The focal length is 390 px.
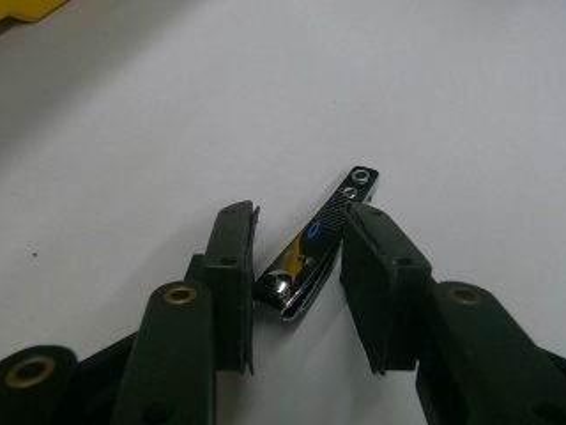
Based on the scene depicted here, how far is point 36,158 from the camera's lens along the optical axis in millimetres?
120

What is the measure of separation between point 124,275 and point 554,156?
0.493 feet

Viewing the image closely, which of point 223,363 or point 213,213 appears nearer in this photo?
point 223,363

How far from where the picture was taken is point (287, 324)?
10.4cm

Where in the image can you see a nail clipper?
(317, 247)

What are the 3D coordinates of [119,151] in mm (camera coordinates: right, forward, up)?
(-55, 125, 20)

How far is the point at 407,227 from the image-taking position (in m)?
0.122

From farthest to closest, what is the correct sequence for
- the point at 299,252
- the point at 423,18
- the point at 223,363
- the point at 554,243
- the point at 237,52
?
the point at 423,18 > the point at 237,52 > the point at 554,243 > the point at 299,252 > the point at 223,363

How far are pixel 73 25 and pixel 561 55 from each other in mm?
205

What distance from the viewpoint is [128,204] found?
11.6cm

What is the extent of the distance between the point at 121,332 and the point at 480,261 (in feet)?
0.344

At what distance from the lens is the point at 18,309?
0.320 feet

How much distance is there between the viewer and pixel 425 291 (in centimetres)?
7.2

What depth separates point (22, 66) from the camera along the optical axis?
139 mm

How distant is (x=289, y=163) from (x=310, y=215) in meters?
0.020

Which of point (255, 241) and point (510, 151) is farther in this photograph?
point (510, 151)

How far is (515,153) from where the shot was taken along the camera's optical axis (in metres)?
0.141

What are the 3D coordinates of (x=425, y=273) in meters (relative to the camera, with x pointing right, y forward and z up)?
(0.026, 0.071, -0.011)
